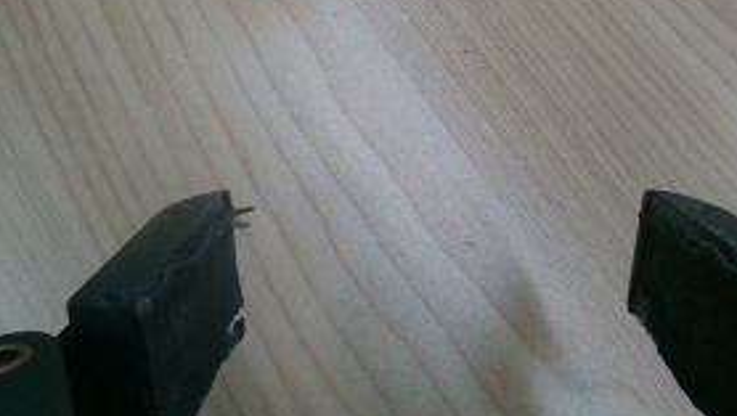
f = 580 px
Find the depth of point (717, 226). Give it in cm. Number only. 8.0
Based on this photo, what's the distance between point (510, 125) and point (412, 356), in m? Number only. 0.063
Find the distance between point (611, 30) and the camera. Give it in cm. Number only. 15.6
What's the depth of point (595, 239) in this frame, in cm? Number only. 13.9
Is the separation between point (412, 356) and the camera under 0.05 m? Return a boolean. False
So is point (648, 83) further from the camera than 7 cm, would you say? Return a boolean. True
